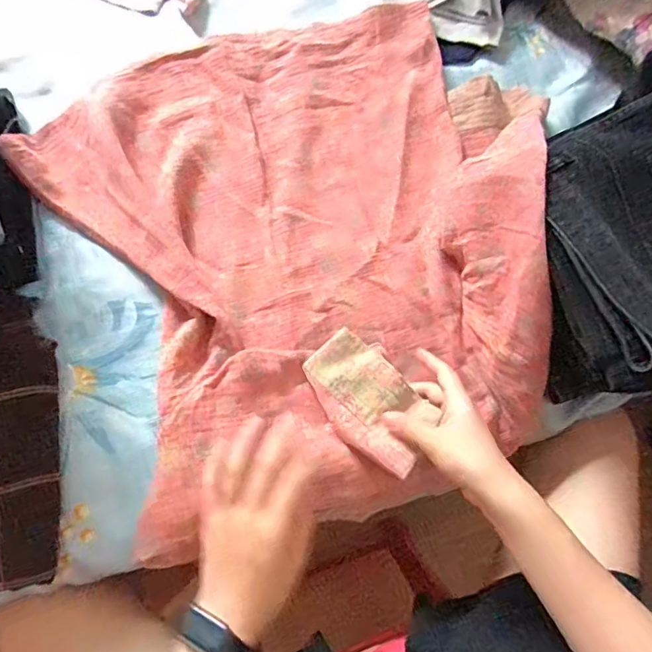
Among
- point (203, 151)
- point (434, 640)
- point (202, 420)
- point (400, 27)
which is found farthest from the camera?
point (400, 27)

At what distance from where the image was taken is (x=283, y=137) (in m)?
0.555

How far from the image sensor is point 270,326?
19.48 inches

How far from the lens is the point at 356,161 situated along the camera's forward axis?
1.822 ft

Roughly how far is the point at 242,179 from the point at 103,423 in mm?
287

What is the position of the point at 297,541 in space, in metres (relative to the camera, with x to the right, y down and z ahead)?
(-0.022, 0.162, 0.375)

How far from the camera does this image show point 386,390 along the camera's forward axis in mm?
460

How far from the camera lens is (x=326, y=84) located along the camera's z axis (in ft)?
1.911

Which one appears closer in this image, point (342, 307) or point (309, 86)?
point (342, 307)

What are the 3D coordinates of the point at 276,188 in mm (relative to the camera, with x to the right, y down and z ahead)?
(-54, -148, 537)

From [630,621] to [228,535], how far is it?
277 mm

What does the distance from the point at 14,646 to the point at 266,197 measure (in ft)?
1.567

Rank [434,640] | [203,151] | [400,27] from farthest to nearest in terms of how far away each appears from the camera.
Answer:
[400,27] → [203,151] → [434,640]

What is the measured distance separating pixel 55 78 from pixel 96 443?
0.415 meters

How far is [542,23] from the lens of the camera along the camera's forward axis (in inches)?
24.97

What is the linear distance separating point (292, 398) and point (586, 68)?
21.38 inches

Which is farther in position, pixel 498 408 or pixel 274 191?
pixel 274 191

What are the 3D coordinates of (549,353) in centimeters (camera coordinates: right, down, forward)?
(21.3, 2.6, 48.2)

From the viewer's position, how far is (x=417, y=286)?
0.512 m

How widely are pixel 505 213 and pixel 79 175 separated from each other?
436mm

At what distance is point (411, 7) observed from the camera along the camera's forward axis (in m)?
0.605

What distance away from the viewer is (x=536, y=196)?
438mm
